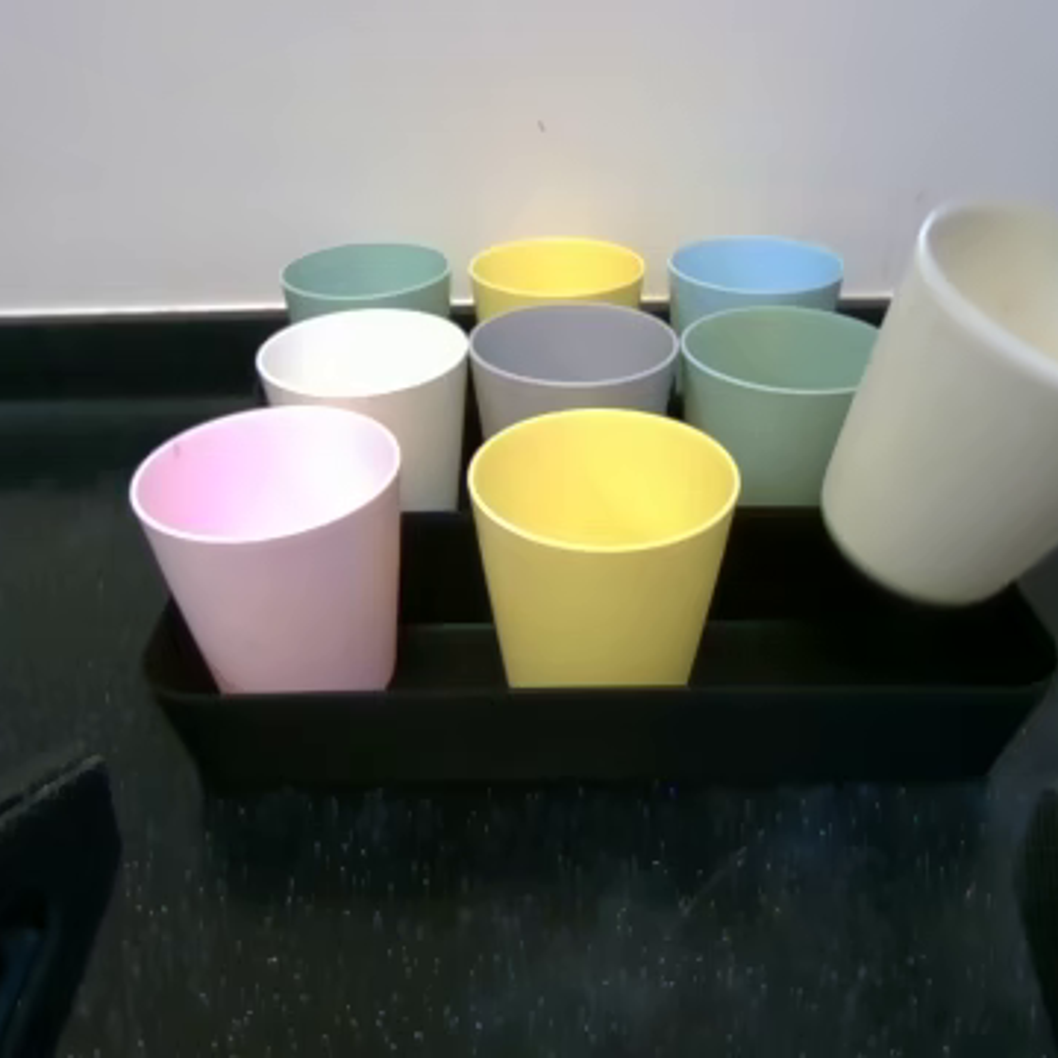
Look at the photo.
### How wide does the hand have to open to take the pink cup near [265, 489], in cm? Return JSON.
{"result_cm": 6.6}

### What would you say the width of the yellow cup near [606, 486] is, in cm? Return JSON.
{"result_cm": 6.4}

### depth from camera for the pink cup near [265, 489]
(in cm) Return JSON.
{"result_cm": 28.7}

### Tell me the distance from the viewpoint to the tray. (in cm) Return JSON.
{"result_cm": 25.7}

